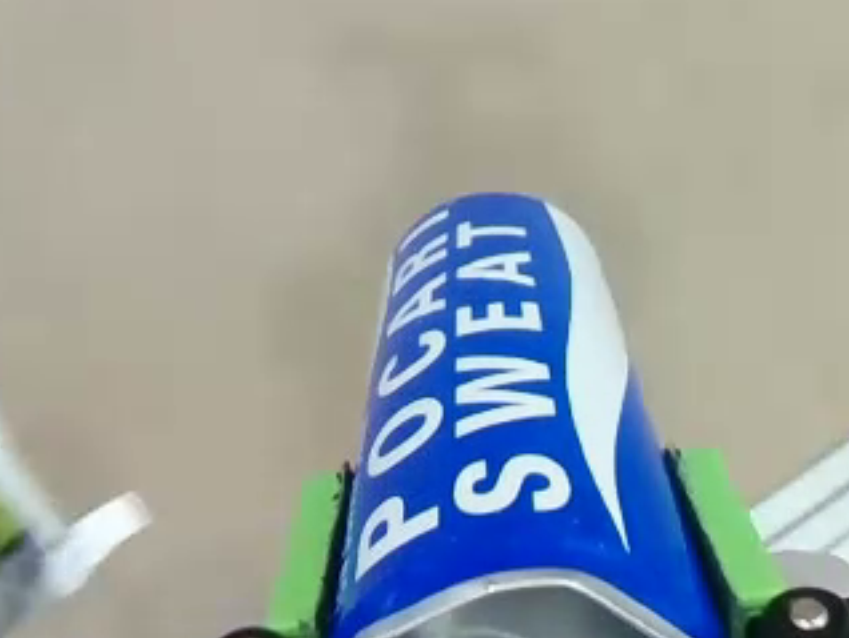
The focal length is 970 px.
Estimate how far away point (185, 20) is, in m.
0.38
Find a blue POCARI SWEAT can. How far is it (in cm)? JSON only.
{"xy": [529, 631], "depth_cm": 10.5}
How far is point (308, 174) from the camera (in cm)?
39.0
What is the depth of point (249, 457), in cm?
39.7
